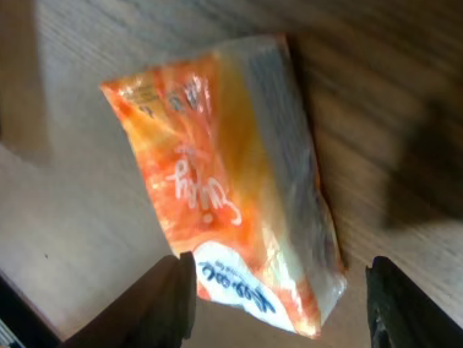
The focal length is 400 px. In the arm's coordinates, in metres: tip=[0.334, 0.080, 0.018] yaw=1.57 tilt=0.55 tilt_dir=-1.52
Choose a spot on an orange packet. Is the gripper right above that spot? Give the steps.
Orange packet: pixel (208, 109)
Where the gripper would land: (275, 271)
Offset right in the image ≈ -0.017 m
Offset up in the image ≈ 0.039 m
Image right, in the arm's axes = (cos(yaw), sin(yaw)) = (cos(1.57), sin(1.57)) = (0.001, 1.000)
Image up, in the arm's axes = (-sin(yaw), cos(yaw)) = (-1.000, 0.001)
Move = offset right × image right + offset up × image up = -0.017 × (0.001, 1.000) + 0.039 × (-1.000, 0.001) = (-0.039, -0.017) m
Target = tip + move = (0.334, 0.080) + (-0.039, -0.017) = (0.295, 0.063) m
Length of the move = √((-0.039)² + (-0.017)²) = 0.043 m
Lined up (within 0.02 m)? 0.043 ≥ 0.02, so no
